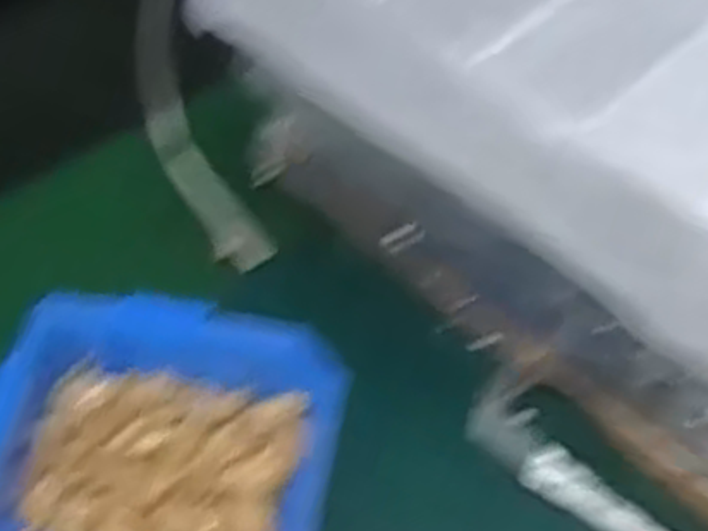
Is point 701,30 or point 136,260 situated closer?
point 701,30

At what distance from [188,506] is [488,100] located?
20.9 cm

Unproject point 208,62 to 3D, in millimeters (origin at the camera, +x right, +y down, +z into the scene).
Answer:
(-89, -125, 799)

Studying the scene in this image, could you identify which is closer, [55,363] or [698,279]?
[698,279]

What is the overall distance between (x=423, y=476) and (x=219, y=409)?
0.316ft

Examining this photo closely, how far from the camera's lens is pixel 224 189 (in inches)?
28.34

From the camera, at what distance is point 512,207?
1.733ft

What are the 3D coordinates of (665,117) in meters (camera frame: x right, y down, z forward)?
(0.125, -0.059, 0.524)

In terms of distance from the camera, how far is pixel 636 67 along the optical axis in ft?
1.777

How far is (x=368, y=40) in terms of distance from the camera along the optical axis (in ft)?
1.833

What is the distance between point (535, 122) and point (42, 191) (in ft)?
1.023

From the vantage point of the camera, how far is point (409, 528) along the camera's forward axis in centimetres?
55.6

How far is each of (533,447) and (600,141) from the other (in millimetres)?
150

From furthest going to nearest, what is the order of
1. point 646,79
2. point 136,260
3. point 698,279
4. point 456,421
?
point 136,260 → point 456,421 → point 646,79 → point 698,279

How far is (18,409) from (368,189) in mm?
209

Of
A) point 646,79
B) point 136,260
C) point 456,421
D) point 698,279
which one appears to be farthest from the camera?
point 136,260

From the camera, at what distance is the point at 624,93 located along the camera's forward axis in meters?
0.531

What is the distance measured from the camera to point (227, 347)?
56.8 cm

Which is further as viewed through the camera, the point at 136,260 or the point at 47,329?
the point at 136,260

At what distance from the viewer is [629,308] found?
501 mm

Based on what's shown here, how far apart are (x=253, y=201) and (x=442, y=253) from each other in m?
0.137

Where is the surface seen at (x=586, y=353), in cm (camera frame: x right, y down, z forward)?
(11.2, 4.2, 62.3)

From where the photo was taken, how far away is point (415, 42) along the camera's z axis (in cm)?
55.5
